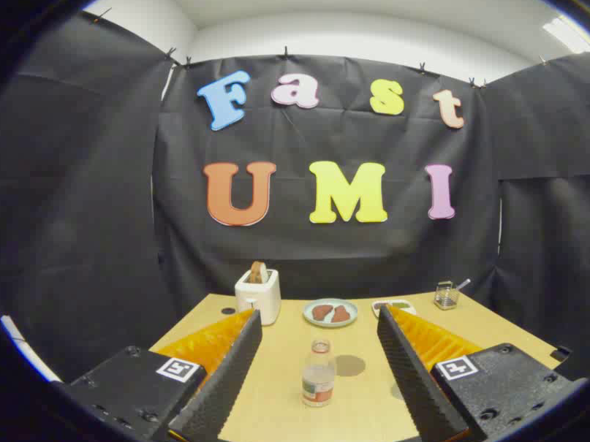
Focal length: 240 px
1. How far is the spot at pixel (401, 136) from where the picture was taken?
39.9 inches
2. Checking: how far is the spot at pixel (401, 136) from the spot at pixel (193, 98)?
41.8 inches
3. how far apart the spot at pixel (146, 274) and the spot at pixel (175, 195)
17.0 inches
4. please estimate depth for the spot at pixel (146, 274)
35.7 inches
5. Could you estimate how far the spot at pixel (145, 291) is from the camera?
34.9 inches
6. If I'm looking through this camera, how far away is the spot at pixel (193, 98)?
38.9 inches
